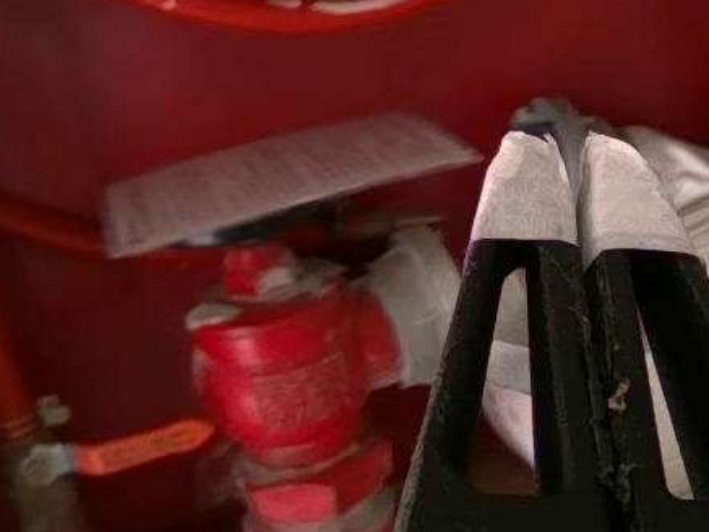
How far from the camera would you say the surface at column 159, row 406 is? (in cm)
About 72.4 centimeters.
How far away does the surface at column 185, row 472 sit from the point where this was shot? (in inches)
About 28.8 inches.
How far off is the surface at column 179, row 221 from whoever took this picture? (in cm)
About 55.3 centimeters.
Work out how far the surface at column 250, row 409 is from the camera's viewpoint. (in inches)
About 24.2 inches.
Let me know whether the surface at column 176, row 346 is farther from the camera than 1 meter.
No.
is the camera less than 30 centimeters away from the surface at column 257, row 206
No.
